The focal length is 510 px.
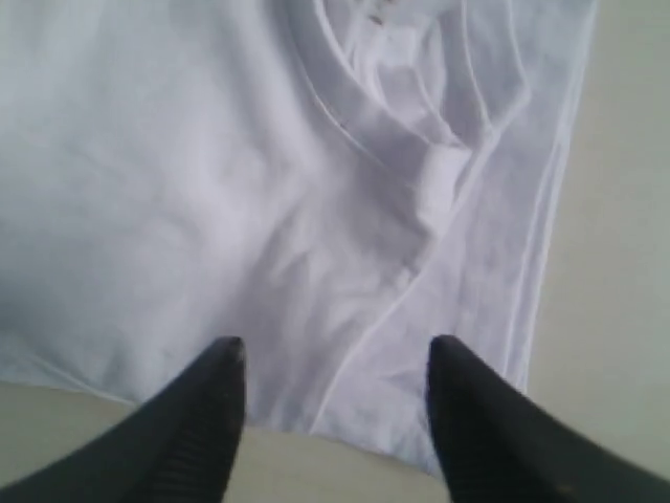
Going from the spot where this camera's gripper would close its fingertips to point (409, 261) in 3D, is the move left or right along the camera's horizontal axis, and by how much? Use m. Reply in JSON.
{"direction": "right", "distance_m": 0.029}

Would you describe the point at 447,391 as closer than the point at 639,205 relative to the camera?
Yes

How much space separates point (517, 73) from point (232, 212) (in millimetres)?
125

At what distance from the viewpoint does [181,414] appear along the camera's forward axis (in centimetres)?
8.2

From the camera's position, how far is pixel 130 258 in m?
0.212

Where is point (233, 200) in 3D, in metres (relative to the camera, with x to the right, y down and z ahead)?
(-0.040, -0.012, 0.207)

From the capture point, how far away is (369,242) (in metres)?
0.207

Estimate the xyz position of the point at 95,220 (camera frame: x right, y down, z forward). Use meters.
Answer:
(-0.096, -0.004, 0.210)

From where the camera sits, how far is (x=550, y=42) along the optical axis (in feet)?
0.665

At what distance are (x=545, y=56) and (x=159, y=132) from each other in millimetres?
154

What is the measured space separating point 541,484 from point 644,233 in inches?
6.71

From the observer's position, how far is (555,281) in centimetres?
20.4

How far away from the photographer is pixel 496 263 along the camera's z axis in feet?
0.673

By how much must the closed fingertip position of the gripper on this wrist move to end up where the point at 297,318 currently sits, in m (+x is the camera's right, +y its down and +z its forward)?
(-0.016, 0.002, 0.090)

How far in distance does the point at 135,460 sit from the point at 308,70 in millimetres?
164

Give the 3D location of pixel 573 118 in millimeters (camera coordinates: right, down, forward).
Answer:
(93, -44, 203)

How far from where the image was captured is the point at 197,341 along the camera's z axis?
21.3 centimetres

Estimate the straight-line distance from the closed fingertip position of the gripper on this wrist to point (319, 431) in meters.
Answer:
0.104

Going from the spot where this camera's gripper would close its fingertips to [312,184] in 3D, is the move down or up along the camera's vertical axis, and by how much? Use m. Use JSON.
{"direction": "up", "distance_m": 0.052}

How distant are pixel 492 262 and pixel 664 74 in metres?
0.097

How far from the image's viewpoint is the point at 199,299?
0.211 meters

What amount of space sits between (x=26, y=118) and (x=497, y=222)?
0.192 metres

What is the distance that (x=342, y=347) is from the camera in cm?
21.0

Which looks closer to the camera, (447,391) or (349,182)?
(447,391)

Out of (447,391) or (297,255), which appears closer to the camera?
(447,391)
